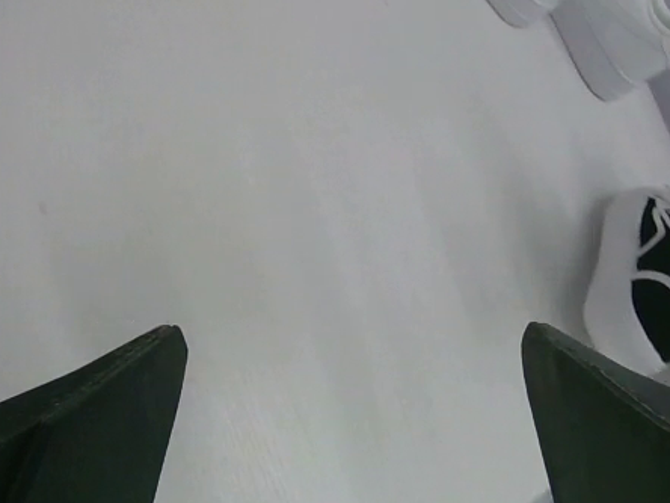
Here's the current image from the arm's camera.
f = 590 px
> Work out how far point (260, 6) is from the camera's viewpoint. [meters] A rough figure will do. Answer in a sentence.
From the viewpoint of this photo, point (260, 6) is 0.43m away.
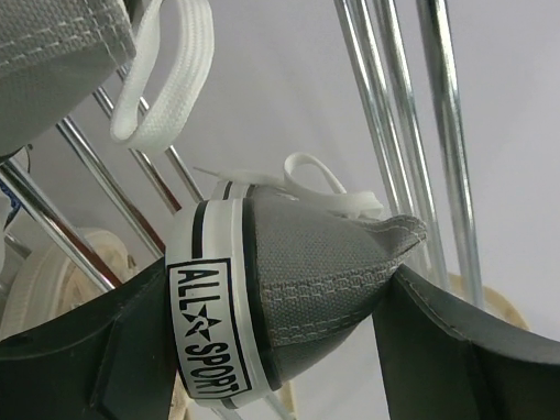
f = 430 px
> Work out how far point (274, 388) is from the camera's viewpoint. [meters] A rough figure will do. Answer in a sentence.
From the viewpoint of this photo, point (274, 388) is 0.12m away.
